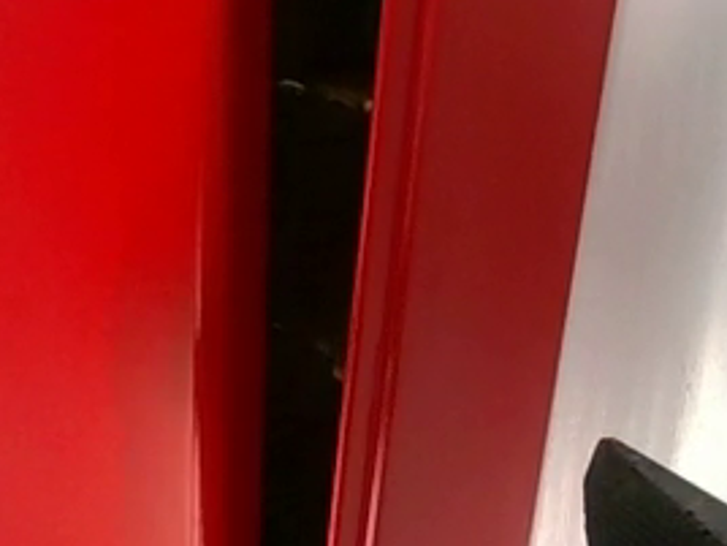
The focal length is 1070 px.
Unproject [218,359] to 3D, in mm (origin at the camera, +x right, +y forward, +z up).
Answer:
(-23, 163, -14)

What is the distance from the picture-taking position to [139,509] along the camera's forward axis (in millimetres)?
174

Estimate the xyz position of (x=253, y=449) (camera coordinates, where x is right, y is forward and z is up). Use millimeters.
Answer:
(-18, 169, -28)

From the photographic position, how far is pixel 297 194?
0.163 m

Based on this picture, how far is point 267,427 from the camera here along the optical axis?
17.0 centimetres

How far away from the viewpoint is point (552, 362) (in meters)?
0.200

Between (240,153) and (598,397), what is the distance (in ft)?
0.277

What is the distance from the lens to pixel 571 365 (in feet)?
0.662

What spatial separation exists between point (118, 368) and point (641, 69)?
0.337 feet

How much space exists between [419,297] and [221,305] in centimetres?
3.0

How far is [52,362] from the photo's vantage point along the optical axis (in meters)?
0.184

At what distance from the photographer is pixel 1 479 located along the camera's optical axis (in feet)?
0.641

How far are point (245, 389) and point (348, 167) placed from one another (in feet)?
0.126

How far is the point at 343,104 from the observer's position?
15.6 cm

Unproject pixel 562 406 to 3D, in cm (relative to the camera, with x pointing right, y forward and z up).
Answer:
(3.8, 20.4, -2.6)

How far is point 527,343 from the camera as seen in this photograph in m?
0.191

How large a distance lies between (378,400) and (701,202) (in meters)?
0.067
